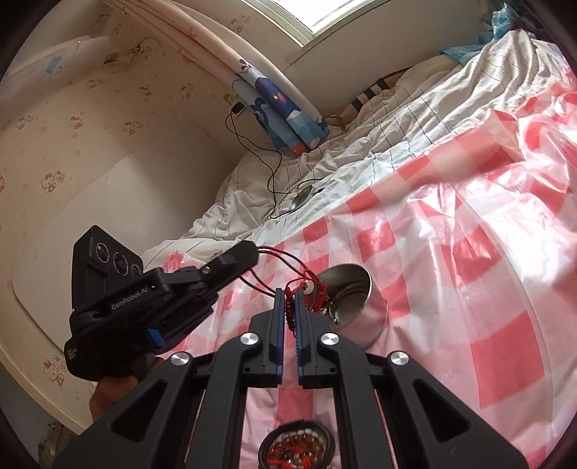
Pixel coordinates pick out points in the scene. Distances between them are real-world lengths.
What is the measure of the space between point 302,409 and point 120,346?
0.182m

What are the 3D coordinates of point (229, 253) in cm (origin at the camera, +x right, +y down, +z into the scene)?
(-4.3, 0.7, 15.4)

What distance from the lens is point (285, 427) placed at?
17.0 cm

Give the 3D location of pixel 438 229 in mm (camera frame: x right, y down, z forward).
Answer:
(171, -16, 214)

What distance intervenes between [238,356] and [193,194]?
1096mm

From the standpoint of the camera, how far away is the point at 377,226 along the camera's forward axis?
31.9 centimetres

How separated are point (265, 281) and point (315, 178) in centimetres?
41.4

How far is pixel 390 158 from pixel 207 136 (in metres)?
1.128

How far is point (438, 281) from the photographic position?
0.542ft

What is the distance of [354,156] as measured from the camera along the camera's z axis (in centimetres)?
61.8

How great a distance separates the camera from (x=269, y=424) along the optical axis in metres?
0.190

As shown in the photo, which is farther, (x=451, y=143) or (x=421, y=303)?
(x=451, y=143)

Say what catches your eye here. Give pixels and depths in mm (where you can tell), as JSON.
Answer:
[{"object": "pink checked plastic sheet", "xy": [451, 289], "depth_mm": 153}, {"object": "red cord necklace", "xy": [289, 310]}, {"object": "pale disc pendant", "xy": [308, 287]}, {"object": "open metal tin", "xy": [352, 299], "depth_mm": 254}, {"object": "white headboard", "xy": [144, 198], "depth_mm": 824}]

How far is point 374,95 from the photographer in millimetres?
728

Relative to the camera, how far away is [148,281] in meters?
0.105

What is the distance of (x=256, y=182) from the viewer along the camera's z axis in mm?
868

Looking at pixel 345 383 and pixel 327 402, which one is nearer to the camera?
pixel 345 383

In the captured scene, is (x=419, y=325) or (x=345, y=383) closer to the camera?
(x=345, y=383)
